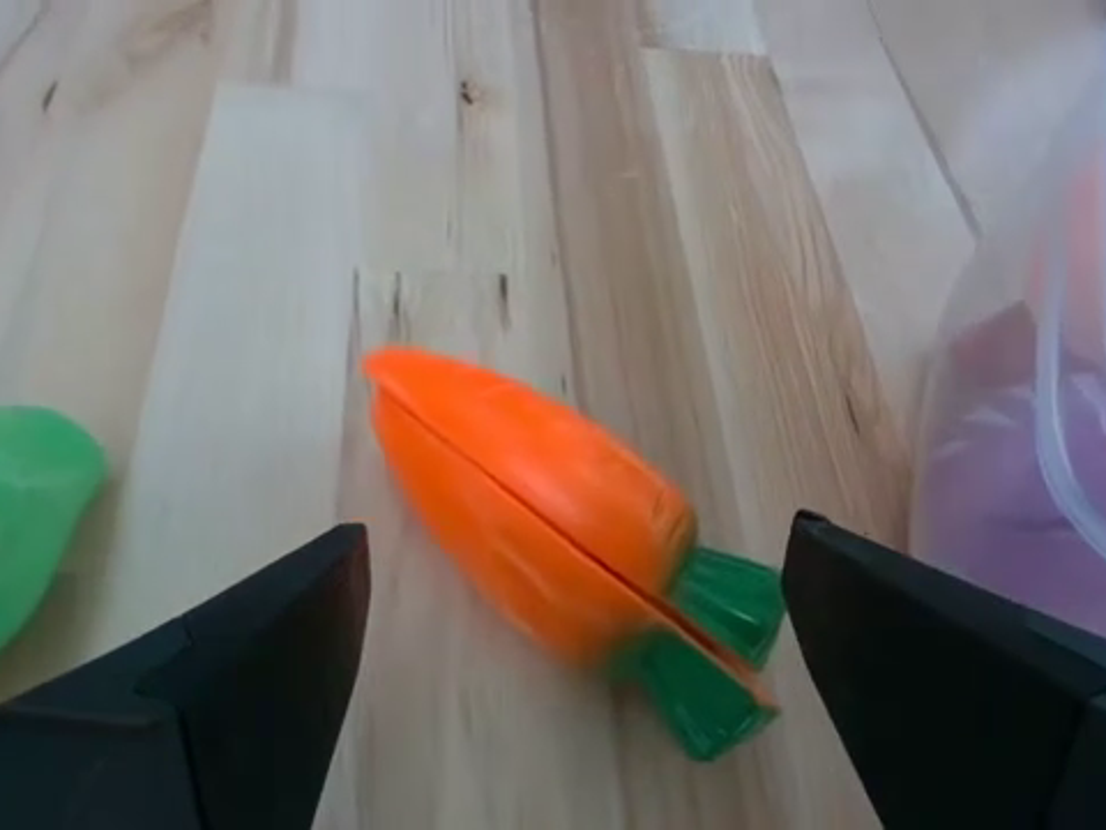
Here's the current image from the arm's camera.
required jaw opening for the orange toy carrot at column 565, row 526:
3.5 cm
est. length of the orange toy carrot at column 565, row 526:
8.8 cm
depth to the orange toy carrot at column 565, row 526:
12.2 cm
